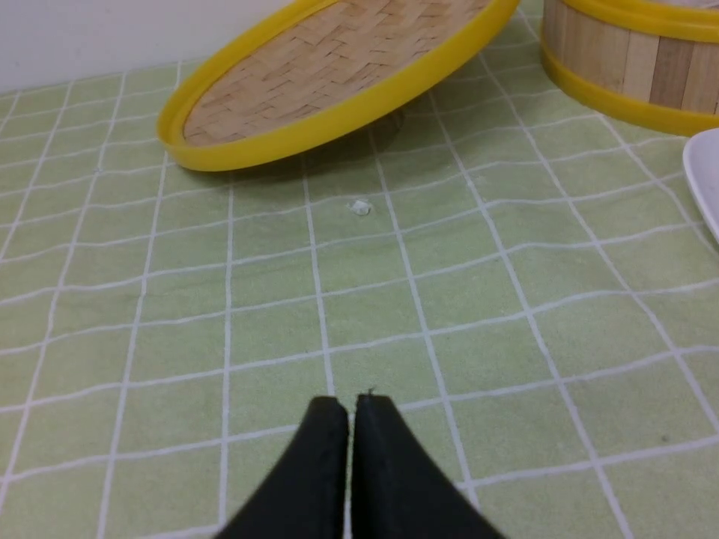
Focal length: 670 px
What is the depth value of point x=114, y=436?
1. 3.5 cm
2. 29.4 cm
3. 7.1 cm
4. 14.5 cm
2

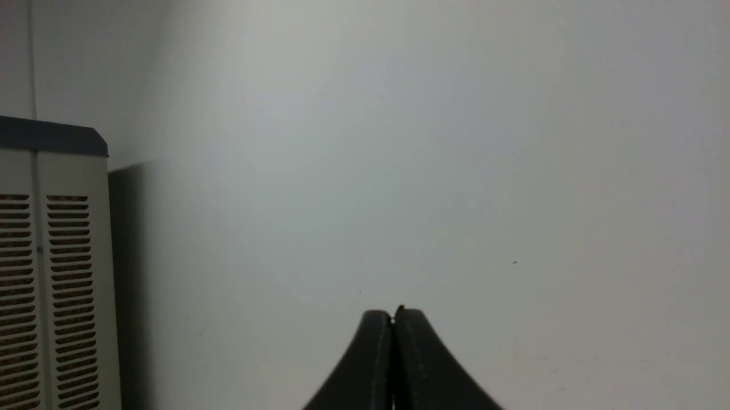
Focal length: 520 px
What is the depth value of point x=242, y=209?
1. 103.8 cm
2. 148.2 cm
1

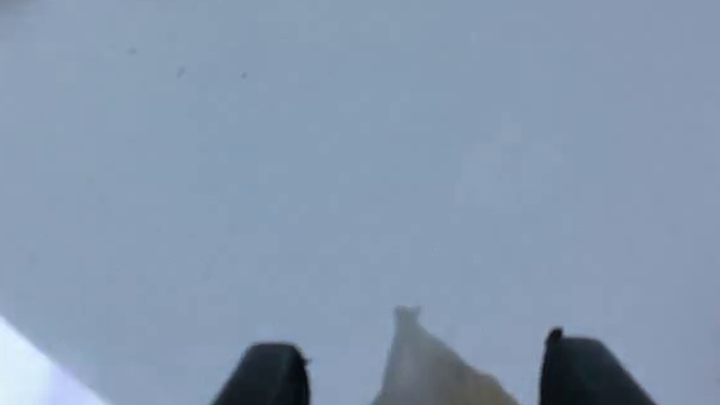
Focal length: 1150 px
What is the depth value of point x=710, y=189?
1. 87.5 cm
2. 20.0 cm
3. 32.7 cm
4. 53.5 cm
2

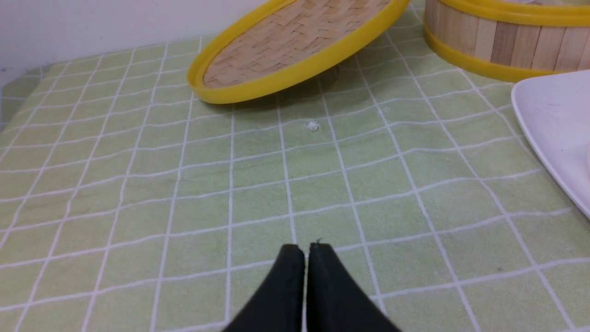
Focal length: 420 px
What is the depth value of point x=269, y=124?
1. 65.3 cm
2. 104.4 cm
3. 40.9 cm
3

